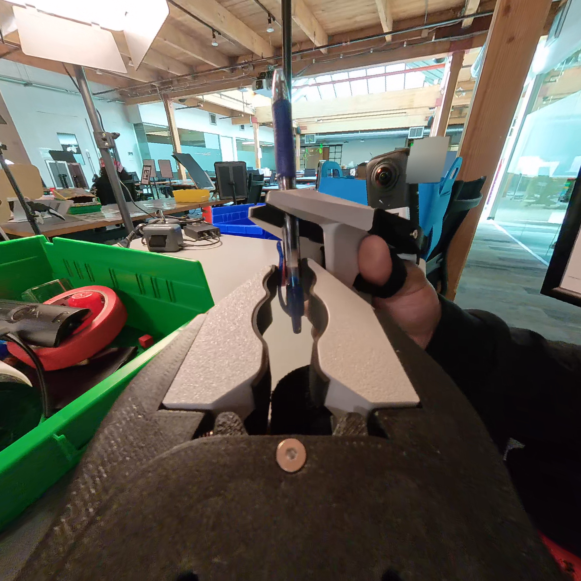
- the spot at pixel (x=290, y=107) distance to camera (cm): 13
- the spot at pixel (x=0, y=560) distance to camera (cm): 13
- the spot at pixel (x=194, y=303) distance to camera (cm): 25
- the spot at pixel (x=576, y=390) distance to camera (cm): 22
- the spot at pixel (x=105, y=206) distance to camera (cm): 215
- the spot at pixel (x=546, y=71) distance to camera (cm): 345
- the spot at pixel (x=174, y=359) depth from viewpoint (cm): 8
